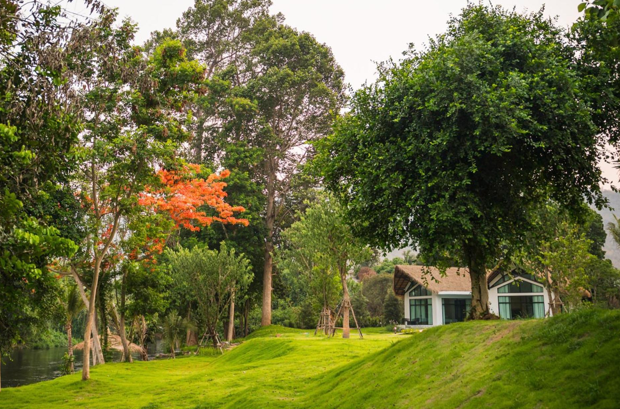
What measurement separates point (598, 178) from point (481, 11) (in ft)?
20.6

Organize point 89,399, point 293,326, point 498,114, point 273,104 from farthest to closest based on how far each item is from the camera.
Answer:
point 293,326
point 273,104
point 89,399
point 498,114

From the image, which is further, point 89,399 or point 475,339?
point 89,399

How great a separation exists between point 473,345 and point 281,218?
3331cm

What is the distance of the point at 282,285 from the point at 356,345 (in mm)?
26131

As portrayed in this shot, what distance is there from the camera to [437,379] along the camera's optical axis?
11.8m

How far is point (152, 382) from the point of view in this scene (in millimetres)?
23176

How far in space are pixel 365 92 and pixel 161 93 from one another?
29.3ft

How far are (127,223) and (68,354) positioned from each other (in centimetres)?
930

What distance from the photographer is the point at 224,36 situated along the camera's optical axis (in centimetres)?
4849

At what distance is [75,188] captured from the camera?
23878 millimetres

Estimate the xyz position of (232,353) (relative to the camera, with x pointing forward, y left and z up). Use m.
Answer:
(30.38, 4.76, -9.10)

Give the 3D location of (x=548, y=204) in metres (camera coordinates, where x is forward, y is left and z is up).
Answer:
(24.28, -11.52, 0.01)

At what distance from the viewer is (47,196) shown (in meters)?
10.7

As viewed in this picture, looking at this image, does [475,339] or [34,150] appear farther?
[475,339]

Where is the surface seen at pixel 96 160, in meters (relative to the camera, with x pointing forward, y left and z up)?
(21.29, 9.18, 1.88)

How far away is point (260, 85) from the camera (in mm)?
42319

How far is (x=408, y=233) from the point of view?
50.1ft

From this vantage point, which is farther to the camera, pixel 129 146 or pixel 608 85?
pixel 129 146

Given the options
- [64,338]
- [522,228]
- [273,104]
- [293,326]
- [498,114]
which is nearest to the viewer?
[498,114]

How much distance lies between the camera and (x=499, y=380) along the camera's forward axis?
10.0 meters

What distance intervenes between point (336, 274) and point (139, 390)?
14.5m

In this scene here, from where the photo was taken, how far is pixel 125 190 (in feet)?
72.1
